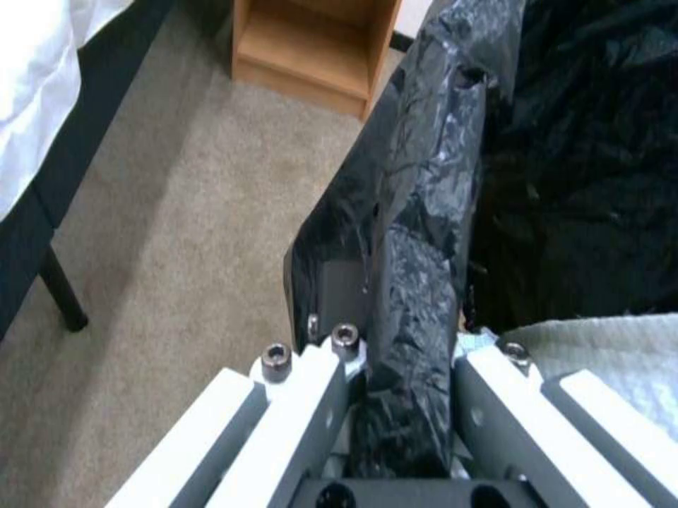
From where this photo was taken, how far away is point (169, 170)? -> 0.741 m
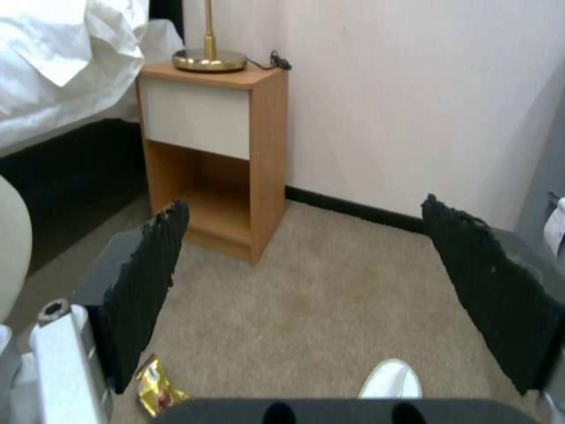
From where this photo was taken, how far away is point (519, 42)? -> 0.828 m
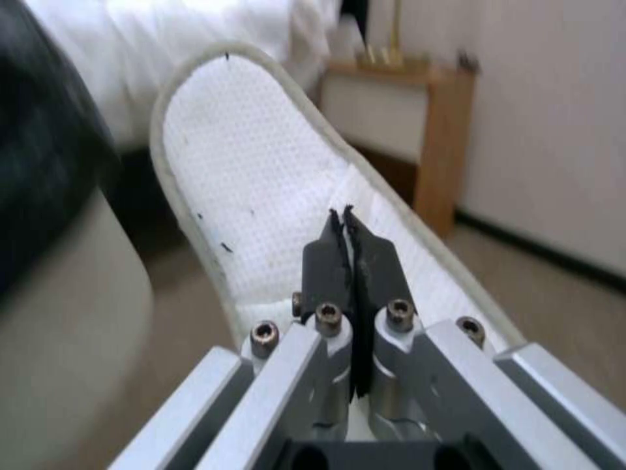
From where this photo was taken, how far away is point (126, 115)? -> 0.683 m
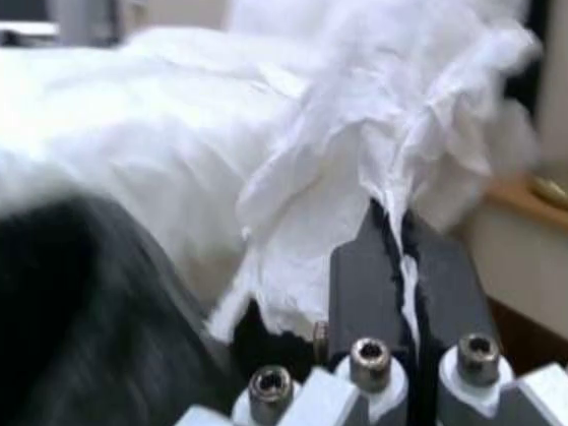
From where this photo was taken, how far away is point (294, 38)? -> 1.699 m
